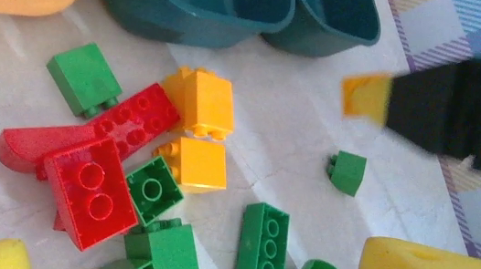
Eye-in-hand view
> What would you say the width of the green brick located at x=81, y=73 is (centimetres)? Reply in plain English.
Width-wise, the green brick located at x=81, y=73 comes in at 3.5 centimetres.
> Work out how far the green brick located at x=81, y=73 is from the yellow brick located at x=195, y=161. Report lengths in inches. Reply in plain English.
Taking depth into account, the green brick located at x=81, y=73 and the yellow brick located at x=195, y=161 are 3.6 inches apart.
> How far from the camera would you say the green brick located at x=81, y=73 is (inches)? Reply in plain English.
In this image, the depth of the green brick located at x=81, y=73 is roughly 8.8 inches.
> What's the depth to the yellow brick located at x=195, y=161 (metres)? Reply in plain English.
The z-distance from the camera to the yellow brick located at x=195, y=161 is 0.239 metres.
